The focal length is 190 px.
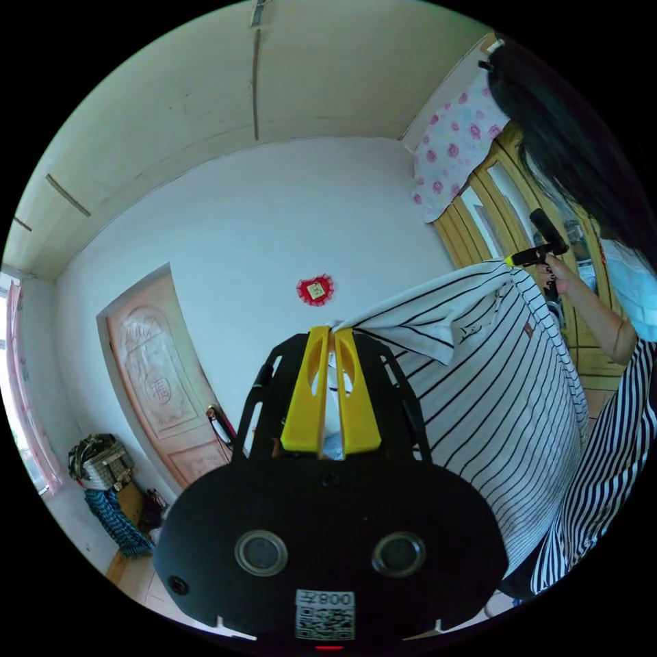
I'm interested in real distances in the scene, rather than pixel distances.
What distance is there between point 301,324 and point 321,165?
1.593 m

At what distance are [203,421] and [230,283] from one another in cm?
118.9

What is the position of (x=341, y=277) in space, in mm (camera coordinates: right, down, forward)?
(84, -462, 1528)

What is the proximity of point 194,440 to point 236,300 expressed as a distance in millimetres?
1329

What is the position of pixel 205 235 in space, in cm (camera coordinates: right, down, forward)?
(-105.4, -83.0, 129.8)

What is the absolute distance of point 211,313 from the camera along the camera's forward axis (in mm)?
1325

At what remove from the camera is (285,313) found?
144.4 cm

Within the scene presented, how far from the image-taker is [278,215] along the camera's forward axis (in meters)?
1.413

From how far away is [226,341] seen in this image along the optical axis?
1.354m

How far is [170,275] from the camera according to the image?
1.276 meters

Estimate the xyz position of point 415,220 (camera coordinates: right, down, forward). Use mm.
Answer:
(867, -1166, 1659)

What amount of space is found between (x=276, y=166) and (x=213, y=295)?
54.07 inches

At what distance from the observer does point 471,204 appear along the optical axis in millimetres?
1129

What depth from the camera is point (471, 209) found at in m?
1.154

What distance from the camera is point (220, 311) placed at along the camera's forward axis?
4.393 ft

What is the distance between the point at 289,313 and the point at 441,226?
5.399 ft

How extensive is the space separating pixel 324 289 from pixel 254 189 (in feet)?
3.772

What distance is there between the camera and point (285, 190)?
4.653 feet
